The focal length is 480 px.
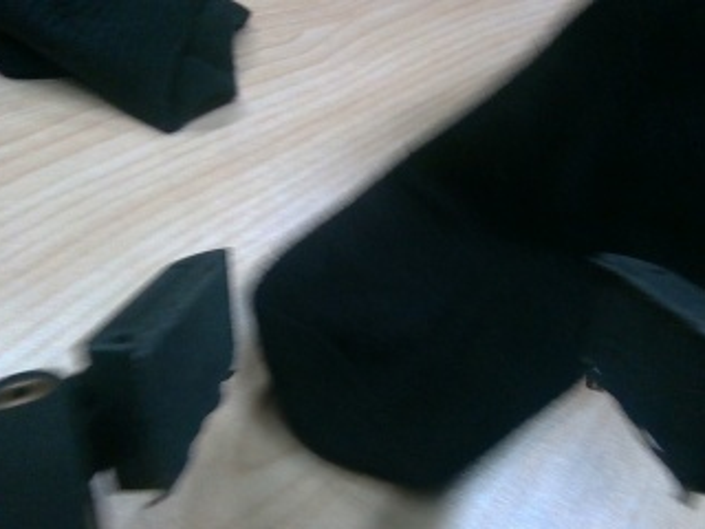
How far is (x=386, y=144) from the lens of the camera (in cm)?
18.3

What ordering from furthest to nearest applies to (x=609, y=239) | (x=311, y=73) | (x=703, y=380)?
(x=311, y=73), (x=609, y=239), (x=703, y=380)

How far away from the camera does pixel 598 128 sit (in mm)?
133

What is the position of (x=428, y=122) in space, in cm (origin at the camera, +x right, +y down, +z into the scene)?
(3.2, -5.9, 19.8)

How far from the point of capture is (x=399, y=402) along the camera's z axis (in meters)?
0.100

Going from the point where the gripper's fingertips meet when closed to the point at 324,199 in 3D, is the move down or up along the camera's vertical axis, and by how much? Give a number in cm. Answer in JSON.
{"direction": "up", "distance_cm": 2.8}

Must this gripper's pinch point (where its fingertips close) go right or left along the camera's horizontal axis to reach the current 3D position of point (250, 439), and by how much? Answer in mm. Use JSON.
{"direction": "left", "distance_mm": 36}

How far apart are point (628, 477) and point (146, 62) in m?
0.185

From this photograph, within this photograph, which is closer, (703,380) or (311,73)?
(703,380)

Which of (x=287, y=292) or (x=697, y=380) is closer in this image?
(x=697, y=380)

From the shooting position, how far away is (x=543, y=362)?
0.111m

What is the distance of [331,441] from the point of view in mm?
100

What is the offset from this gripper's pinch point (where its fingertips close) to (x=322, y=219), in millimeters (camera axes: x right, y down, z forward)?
(-22, -20, 31)

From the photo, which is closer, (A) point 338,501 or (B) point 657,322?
(B) point 657,322

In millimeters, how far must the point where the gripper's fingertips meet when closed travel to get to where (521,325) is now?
29

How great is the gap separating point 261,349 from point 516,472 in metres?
0.068

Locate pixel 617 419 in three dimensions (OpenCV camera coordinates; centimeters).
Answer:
(7.3, 4.3, 12.8)

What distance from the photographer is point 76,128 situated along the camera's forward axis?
15.6 centimetres

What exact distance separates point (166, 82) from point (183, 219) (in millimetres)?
49

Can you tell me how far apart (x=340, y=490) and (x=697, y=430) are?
0.070 metres

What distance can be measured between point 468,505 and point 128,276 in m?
0.101

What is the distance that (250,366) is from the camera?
0.109 m

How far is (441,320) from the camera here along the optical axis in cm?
11.2

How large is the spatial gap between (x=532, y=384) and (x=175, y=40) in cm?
15.6

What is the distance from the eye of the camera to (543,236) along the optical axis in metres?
0.128

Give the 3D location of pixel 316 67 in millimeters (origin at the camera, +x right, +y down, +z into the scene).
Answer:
(-16, -85, 206)

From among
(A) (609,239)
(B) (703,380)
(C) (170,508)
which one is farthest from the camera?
(A) (609,239)
